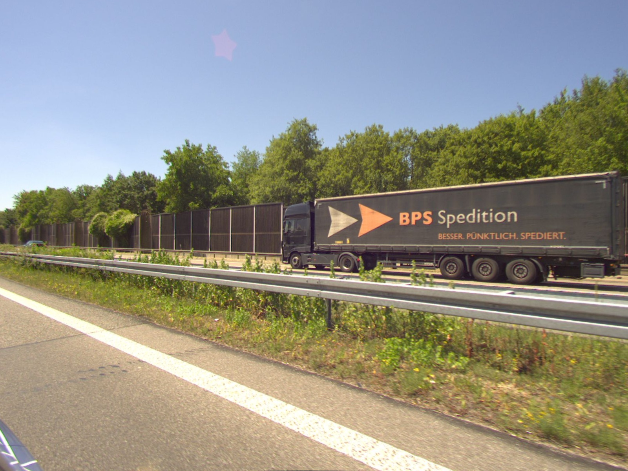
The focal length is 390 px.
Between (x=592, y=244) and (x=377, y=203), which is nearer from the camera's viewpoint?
(x=592, y=244)

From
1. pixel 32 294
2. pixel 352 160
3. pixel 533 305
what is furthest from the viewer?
pixel 352 160

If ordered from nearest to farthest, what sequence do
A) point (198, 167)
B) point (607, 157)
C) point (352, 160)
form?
point (607, 157) → point (352, 160) → point (198, 167)

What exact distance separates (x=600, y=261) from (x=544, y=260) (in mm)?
1758

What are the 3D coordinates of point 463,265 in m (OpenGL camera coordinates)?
(7.18, -1.43, -18.99)

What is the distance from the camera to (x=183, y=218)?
158 feet

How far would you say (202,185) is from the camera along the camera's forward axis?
46068 mm

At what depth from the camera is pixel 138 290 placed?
416 inches

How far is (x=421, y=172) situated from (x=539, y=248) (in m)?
19.5

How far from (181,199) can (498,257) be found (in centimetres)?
3961

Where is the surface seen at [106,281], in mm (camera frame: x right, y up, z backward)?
(-6524, -1402, -12197)

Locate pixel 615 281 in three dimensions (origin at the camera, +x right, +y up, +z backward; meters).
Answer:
(10.33, -1.54, -13.63)

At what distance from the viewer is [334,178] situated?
108 ft

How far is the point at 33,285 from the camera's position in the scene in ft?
41.5

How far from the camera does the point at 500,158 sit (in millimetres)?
24221

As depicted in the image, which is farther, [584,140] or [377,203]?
[584,140]

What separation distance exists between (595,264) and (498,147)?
12.7m

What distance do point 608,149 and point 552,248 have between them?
10454 mm

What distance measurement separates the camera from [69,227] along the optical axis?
7679 cm

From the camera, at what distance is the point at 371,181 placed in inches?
1201

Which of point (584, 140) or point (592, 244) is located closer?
point (592, 244)

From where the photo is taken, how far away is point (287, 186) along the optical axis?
3630cm

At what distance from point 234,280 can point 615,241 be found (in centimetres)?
1299
